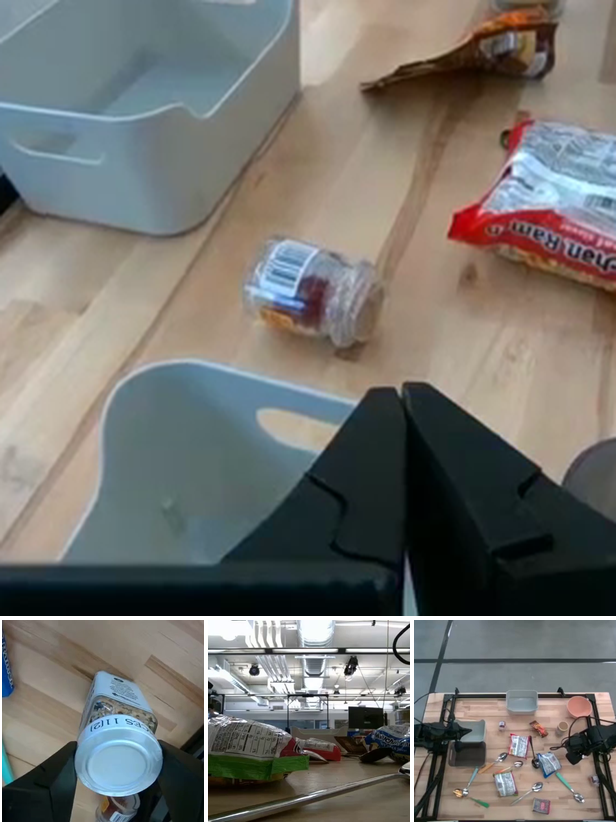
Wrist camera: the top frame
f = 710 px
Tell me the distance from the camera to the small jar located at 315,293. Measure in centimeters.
31cm.
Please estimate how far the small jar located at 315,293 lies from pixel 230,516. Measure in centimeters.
10cm.
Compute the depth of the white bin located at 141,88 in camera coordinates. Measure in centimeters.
50cm.
